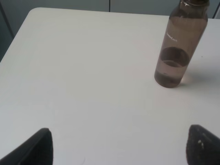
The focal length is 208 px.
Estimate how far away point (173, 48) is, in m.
0.384
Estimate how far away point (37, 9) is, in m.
0.623
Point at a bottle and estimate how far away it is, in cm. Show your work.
Pixel: (178, 44)
Opposite edges: (163, 37), (196, 46)
Size in pixels = sqrt((196 - 163)^2 + (46 - 37)^2) = 34 px
Physical size: about 6.0 cm
Distance = focal length * physical size / size in pixels = 208 * 6.0 / 34 = 36.7 cm
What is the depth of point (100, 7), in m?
0.757
